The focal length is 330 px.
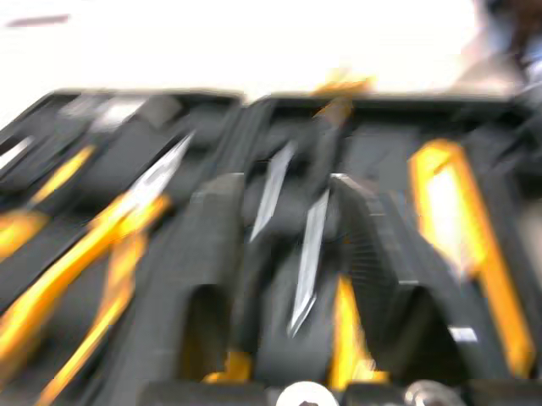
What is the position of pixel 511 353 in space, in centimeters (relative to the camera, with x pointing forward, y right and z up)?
(12.5, 9.1, -5.7)

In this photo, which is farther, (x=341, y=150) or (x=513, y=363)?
(x=341, y=150)

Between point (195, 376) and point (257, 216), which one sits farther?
point (257, 216)

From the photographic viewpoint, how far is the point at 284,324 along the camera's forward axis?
14.2 centimetres

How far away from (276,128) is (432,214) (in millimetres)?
110

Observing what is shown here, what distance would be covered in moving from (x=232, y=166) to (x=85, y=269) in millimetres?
92

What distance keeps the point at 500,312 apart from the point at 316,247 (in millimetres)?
81

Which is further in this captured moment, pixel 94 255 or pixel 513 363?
pixel 94 255

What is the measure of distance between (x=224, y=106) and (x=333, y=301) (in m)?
0.165

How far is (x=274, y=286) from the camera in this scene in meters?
0.153

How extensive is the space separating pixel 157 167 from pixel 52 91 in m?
0.180

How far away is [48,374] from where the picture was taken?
0.133 meters

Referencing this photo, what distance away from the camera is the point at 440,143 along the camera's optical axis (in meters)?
0.202

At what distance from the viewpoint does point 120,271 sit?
0.160 meters

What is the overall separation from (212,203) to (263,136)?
15.1cm

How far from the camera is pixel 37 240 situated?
17.2cm

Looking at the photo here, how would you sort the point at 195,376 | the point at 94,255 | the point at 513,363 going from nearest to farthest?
the point at 195,376 < the point at 513,363 < the point at 94,255

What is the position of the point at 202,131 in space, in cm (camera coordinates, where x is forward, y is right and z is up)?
(23.0, -4.7, 4.9)

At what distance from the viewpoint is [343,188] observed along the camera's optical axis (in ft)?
0.284

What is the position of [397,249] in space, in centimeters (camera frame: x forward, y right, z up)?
(6.3, 2.4, -0.9)

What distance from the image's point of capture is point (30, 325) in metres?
0.140

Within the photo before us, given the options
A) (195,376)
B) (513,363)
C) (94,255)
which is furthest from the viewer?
(94,255)

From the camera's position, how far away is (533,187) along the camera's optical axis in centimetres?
17.4
